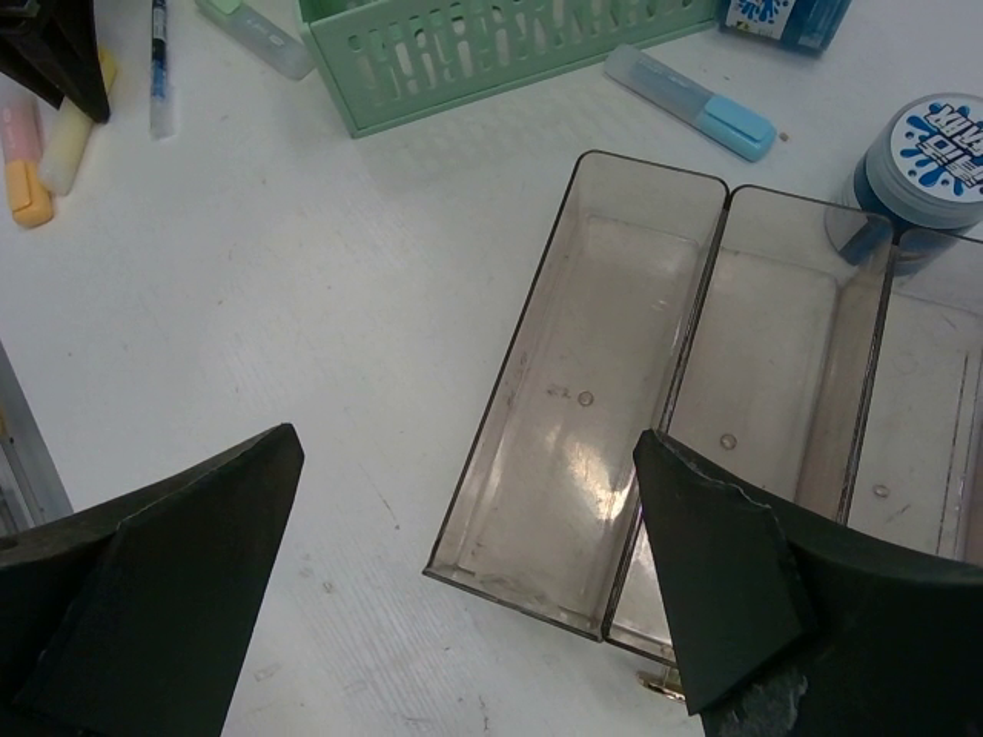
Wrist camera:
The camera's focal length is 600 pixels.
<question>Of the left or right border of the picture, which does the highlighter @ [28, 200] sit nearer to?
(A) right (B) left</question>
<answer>(B) left</answer>
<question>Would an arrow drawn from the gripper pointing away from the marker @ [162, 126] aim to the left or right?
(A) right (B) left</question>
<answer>(A) right</answer>
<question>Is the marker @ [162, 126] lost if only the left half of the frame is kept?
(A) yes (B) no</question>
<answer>(B) no</answer>
